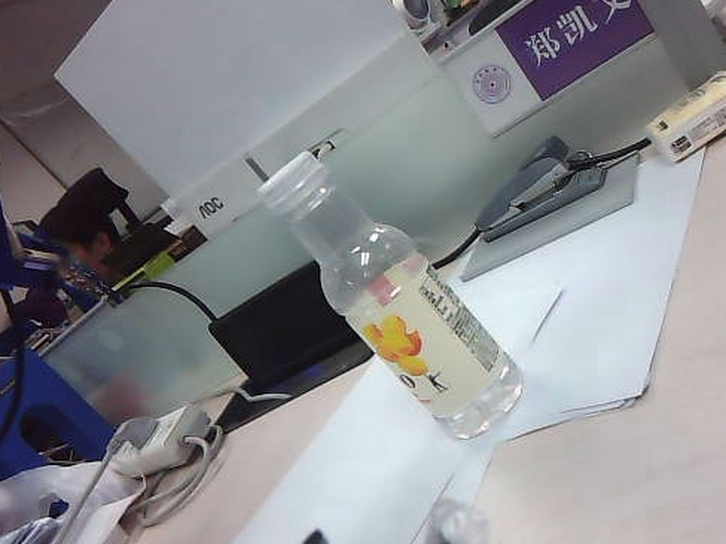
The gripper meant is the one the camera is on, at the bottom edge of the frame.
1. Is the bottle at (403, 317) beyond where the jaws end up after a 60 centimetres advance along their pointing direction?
no
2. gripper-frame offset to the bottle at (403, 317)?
left 1.8 centimetres, then down 14.5 centimetres, then forward 26.4 centimetres
